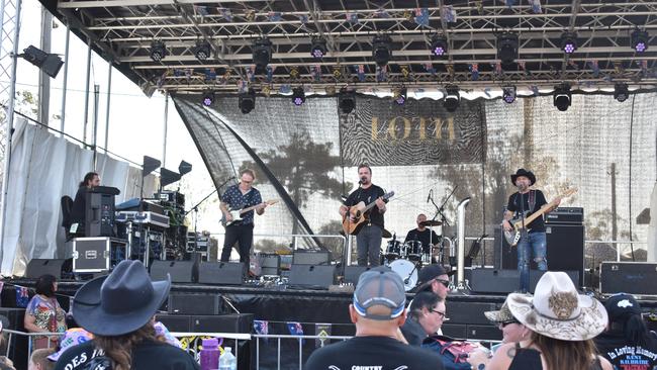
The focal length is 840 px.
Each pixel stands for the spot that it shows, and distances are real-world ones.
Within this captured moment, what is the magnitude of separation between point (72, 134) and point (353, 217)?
5.96 m

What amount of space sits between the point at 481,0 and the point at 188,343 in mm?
8578

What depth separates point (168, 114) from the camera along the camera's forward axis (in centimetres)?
1775

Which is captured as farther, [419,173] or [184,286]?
[419,173]

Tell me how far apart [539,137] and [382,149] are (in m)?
3.15

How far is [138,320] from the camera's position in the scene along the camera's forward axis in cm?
280

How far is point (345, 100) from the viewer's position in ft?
56.2

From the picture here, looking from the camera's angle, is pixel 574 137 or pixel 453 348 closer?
pixel 453 348

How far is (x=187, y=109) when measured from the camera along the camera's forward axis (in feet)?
58.8

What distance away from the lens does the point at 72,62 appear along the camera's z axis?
16.0 meters

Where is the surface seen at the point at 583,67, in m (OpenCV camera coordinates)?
(5.10, -2.35, 16.75)

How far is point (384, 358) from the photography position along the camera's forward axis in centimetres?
287

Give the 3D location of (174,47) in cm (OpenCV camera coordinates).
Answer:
(-307, -274, 1667)

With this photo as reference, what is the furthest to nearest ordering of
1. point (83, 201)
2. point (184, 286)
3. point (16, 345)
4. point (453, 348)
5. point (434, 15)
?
point (434, 15) → point (83, 201) → point (184, 286) → point (16, 345) → point (453, 348)

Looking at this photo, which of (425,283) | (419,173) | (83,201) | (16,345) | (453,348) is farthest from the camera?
(419,173)

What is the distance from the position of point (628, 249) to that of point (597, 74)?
11.3ft

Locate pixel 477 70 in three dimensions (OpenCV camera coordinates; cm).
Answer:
(295, -227, 1659)

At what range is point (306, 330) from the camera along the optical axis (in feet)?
32.8

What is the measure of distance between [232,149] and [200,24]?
3461 millimetres

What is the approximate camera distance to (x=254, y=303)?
399 inches

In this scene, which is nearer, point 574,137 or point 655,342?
point 655,342

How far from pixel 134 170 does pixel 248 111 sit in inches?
102

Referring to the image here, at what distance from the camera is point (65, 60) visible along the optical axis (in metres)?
13.6
